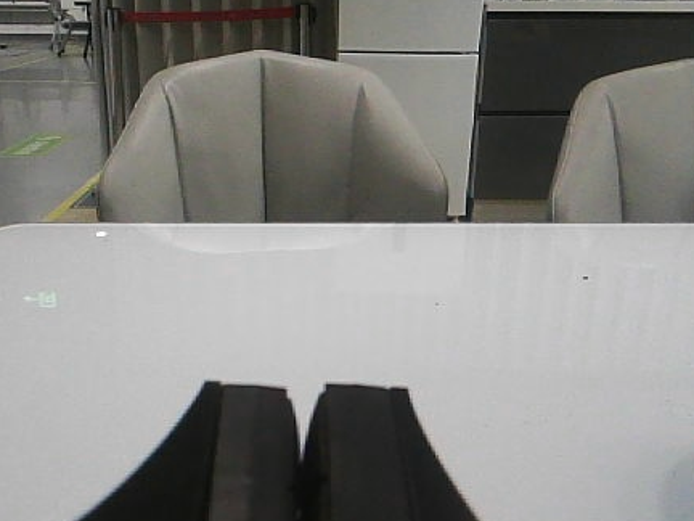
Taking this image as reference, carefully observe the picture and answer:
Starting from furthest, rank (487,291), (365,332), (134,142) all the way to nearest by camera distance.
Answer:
(134,142)
(487,291)
(365,332)

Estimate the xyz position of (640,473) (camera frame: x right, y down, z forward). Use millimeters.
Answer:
(167, 121, 461)

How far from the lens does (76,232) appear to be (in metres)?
0.860

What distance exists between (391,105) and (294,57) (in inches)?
6.73

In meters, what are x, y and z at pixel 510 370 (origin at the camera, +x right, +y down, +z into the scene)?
(0.117, 0.079, 0.576)

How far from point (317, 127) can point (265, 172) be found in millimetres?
102

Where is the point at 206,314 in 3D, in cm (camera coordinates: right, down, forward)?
(-11.9, 4.5, 65.8)

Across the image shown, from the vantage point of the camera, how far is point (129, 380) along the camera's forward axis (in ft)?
1.799

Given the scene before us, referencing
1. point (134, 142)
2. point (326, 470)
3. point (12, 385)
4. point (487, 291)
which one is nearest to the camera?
point (326, 470)

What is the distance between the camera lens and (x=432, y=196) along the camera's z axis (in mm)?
1084

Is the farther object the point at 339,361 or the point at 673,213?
the point at 673,213

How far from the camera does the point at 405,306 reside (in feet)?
2.245

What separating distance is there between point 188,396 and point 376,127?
0.677m

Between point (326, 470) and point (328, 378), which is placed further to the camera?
point (328, 378)

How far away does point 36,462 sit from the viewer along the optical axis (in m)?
0.454

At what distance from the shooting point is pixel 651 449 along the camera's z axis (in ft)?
1.588

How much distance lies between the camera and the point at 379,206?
1.119 metres

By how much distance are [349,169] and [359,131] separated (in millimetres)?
57

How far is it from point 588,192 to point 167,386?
677 millimetres

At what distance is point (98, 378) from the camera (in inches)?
21.64

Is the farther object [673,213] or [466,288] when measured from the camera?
[673,213]

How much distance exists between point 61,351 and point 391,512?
0.552 metres

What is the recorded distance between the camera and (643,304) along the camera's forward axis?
696mm
